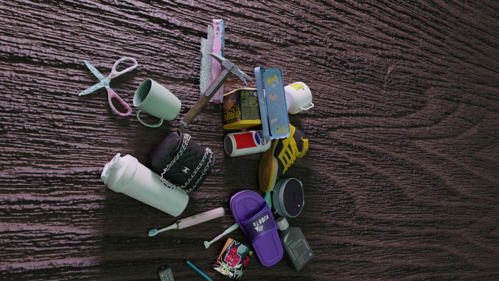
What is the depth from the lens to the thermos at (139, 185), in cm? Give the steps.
Edges: (105, 165), (186, 205)
True size across the view ≈ 23.3 cm
Size in pixels = √((186 - 105)² + (205 - 165)²) = 90 px
Focal length ≈ 360 px
Distance = focal length · true size / size in pixels = 360 · 23.3 / 90 = 93.2 cm
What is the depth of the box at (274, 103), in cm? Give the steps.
Edges: (268, 68), (277, 139)
True size across the view ≈ 20.5 cm
Size in pixels = √((277 - 268)² + (139 - 68)²) = 72 px
Distance = focal length · true size / size in pixels = 360 · 20.5 / 72 = 102.5 cm
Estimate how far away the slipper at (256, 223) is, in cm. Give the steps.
Edges: (238, 192), (279, 260)
True size across the view ≈ 23.7 cm
Size in pixels = √((279 - 238)² + (260 - 192)²) = 79 px
Distance = focal length · true size / size in pixels = 360 · 23.7 / 79 = 108.0 cm
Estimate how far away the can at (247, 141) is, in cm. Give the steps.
Edges: (223, 146), (271, 140)
True size across the view ≈ 14.5 cm
Size in pixels = √((271 - 223)² + (146 - 140)²) = 48 px
Distance = focal length · true size / size in pixels = 360 · 14.5 / 48 = 108.8 cm
